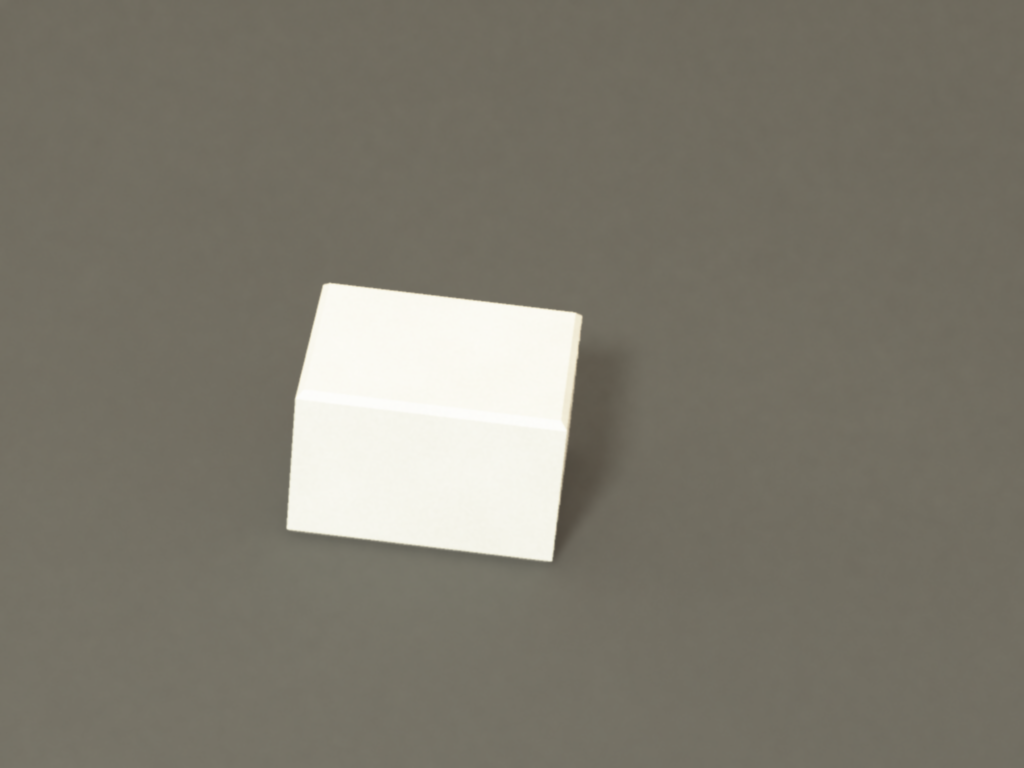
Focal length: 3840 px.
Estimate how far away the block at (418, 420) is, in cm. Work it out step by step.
Real size ≈ 4.6 cm
Edge pixels: (295, 405), (567, 438)
Size in the image = √((567 − 295)² + (438 − 405)²) = 274 px
Distance from the camera = focal length × real size / size in the image = 3840 × 4.6 / 274 = 64.5 cm
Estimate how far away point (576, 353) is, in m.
0.66
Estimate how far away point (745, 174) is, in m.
0.78
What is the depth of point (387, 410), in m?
0.64
